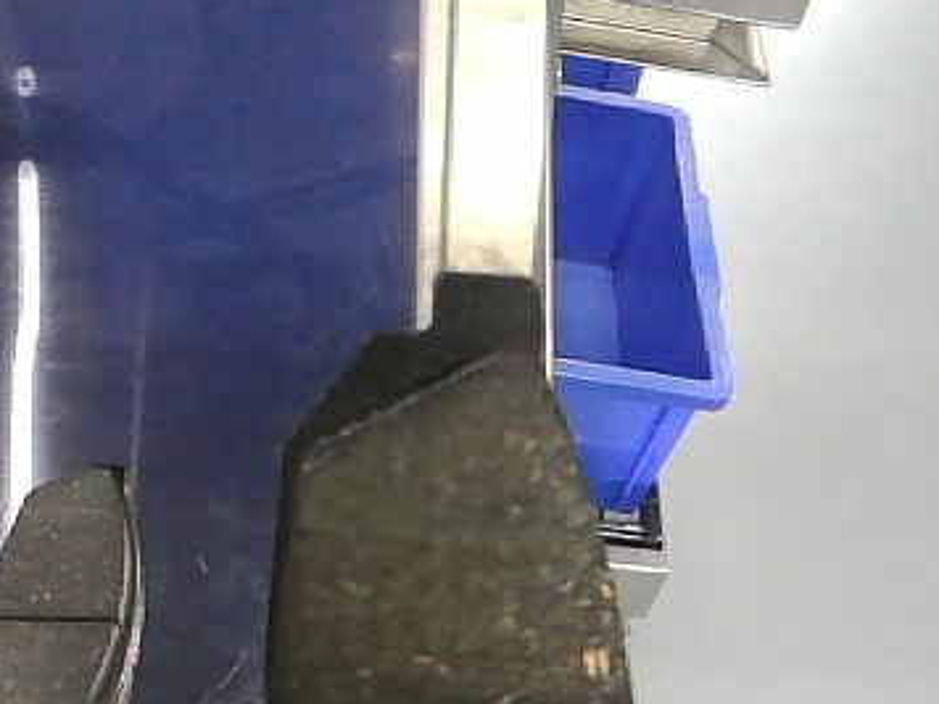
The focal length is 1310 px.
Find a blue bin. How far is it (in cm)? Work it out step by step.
Pixel: (639, 330)
Endpoints: (643, 101), (643, 499)
Size in pixels = 499 - 101 = 398 px
Actual size ≈ 35.9 cm
Depth = focal length * actual size / size in pixels = 1310 * 35.9 / 398 = 118.2 cm
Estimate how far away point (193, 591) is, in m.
0.344
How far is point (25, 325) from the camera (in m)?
0.401
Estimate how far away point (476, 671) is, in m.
0.122
